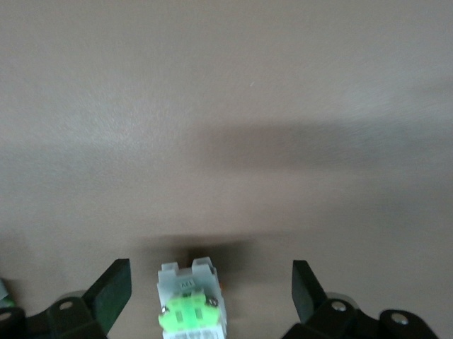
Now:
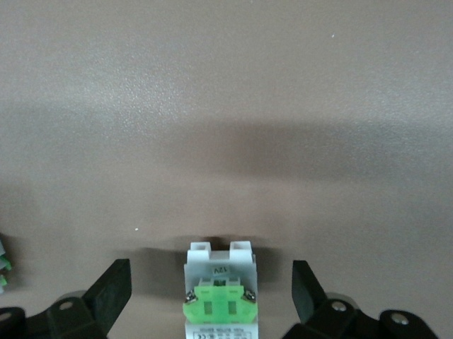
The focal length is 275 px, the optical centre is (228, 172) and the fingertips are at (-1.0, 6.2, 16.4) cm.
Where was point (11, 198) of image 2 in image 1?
[8, 247]
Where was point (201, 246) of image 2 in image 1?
[169, 266]
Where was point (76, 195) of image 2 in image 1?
[64, 237]
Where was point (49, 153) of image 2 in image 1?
[37, 205]
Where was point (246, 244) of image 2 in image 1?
[206, 259]
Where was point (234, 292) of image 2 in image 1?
[198, 301]
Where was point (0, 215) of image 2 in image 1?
[1, 263]
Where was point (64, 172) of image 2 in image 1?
[52, 219]
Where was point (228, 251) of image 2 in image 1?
[191, 267]
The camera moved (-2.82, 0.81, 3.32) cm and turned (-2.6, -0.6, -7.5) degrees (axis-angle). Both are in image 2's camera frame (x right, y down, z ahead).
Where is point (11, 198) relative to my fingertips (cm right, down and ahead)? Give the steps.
Match in image 1: (8, 247)
Lens distortion: small
Corrected for the turn = (8, 247) rotated by (2.6, 0.6, 7.5) degrees = (8, 205)
Disparity in y = 205 − 198 = 7 px, too small to triangulate
Estimated depth ≈ 15.6 cm
Right of the camera ≈ -12.5 cm
Down from the camera ≈ 1.5 cm
From the fingertips = (right, down, depth) − fingertips = (-12.5, 1.5, 15.6) − (-1.0, 6.2, 16.4) = (-11.5, -4.7, -0.8) cm
Between the fingers? no
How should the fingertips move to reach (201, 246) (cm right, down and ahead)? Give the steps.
Match in image 1: (169, 266)
Lens distortion: small
Corrected for the turn = (169, 266) rotated by (2.6, 0.6, 7.5) degrees = (162, 244)
Disparity in x = 162 − 201 = -39 px
Pixels from centre = 162 − 228 = -66 px
Depth = (focal length × move right − pixels from centre × move ahead) / disparity = (275 × (-2.82) − (-66) × 3.32) / (-39) = (-775.5 − (-219.12)) / (-39) = -556.38 / (-39) = 14.3 cm
Right of the camera = (x − centre x) × depth / focal length = (201 − 228) × 14.3 / 275 = -1.4 cm
Down from the camera = (y − centre y) × depth / focal length = (246 − 172) × 14.3 / 275 = 3.8 cm
From the fingertips = (right, down, depth) − fingertips = (-1.4, 3.8, 14.3) − (-1.0, 6.2, 16.4) = (-0.4, -2.4, -2.1) cm
Between the fingers? no
